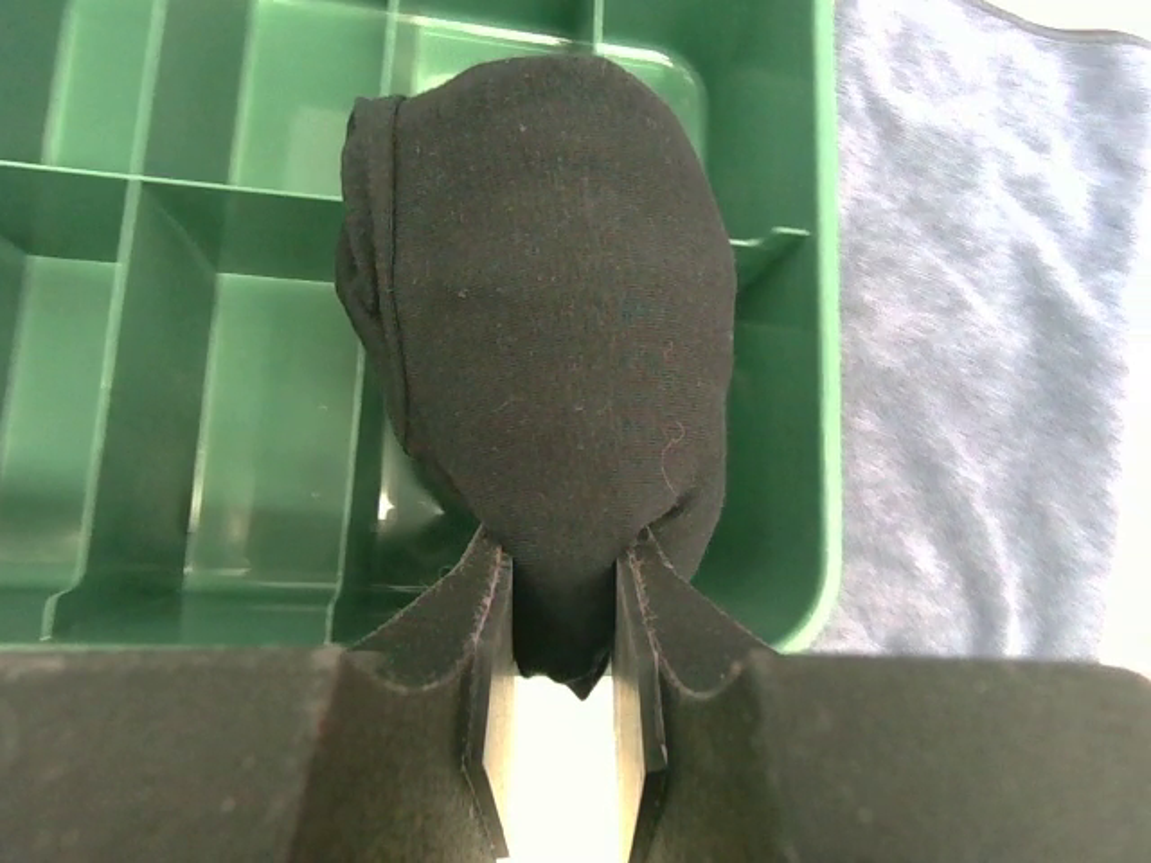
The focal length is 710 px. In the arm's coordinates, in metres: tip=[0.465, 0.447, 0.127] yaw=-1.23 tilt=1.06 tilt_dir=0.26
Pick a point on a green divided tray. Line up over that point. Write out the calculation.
Green divided tray: at (209, 486)
Going straight down, the gripper lands at: (569, 530)
Gap right in the image ≈ -0.109 m
Gap up in the image ≈ 0.019 m
Image right, in the arm's axes = (cos(yaw), sin(yaw)) = (cos(-1.23), sin(-1.23)) = (0.334, -0.942)
Image up, in the arm's axes = (-sin(yaw), cos(yaw)) = (0.942, 0.334)
Move = gap right * image right + gap up * image up = -0.109 * (0.334, -0.942) + 0.019 * (0.942, 0.334) = (-0.019, 0.109) m
Target = tip + move = (0.465, 0.447) + (-0.019, 0.109) = (0.446, 0.556) m
Length of the move = sqrt((-0.019)^2 + 0.109^2) = 0.111 m
Lined up before the move (within 0.02 m)? 0.111 >= 0.02, so no
